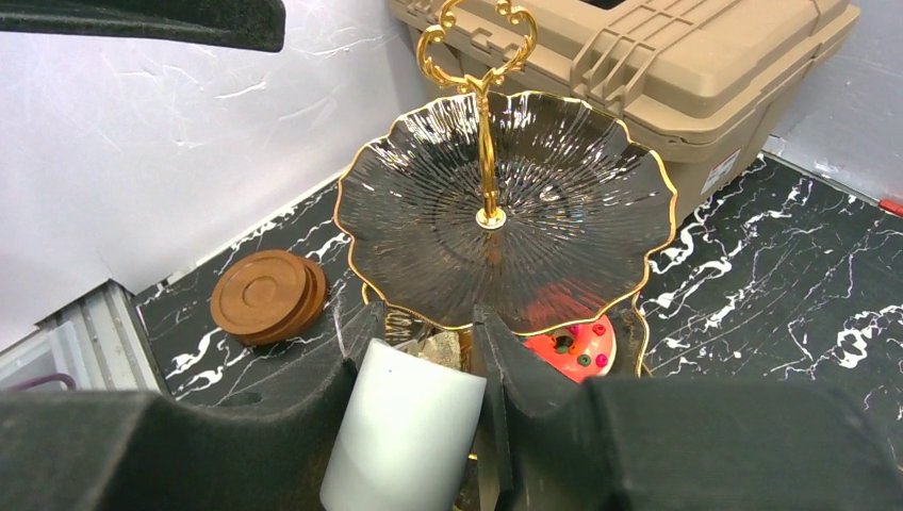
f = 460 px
<question>Suppose the red sprinkled donut located at (x=570, y=346) and the white cylindrical sweet located at (x=405, y=437) traded spots. Would the red sprinkled donut located at (x=570, y=346) then be nearer the camera than the white cylindrical sweet located at (x=405, y=437)?</question>
<answer>yes</answer>
<question>Excluding the object nearer the left edge of the view, which one remains, the white cylindrical sweet located at (x=405, y=437) or the red sprinkled donut located at (x=570, y=346)?</question>
<answer>the red sprinkled donut</answer>
<question>To make the red sprinkled donut located at (x=570, y=346) bump the white cylindrical sweet located at (x=405, y=437) by a sideways shove, should the shove go rightward or leftward, as the camera sees it?</question>
<answer>leftward</answer>
<question>Compared with the red sprinkled donut located at (x=570, y=346), does the white cylindrical sweet located at (x=405, y=437) need the focus ring turned more toward minimum focus?</question>
<answer>yes</answer>
